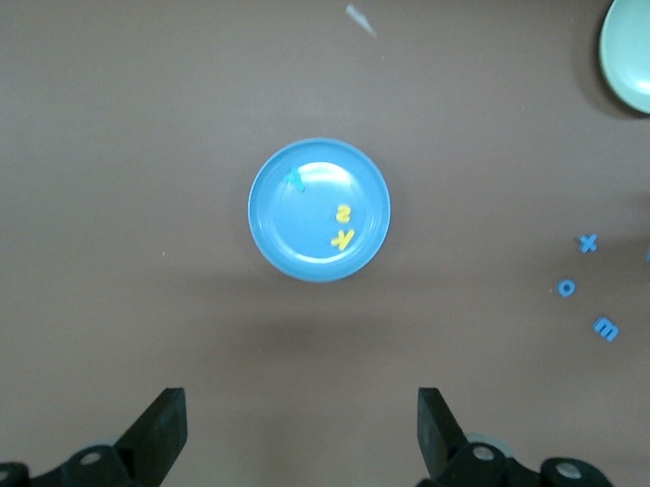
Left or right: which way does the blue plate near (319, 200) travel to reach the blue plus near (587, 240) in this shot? right
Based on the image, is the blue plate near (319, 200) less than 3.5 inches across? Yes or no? no
